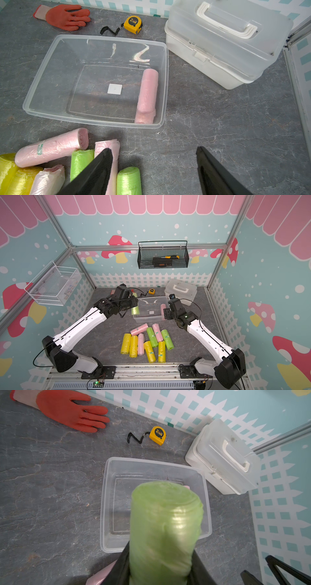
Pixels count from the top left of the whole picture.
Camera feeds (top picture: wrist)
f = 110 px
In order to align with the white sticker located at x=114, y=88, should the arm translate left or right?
left
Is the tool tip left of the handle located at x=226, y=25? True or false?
true
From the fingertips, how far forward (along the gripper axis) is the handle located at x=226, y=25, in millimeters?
226 mm
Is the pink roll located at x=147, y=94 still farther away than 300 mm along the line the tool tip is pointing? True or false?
false
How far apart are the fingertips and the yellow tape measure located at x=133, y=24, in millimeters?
416 mm
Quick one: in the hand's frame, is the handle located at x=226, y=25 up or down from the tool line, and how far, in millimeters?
108 mm up
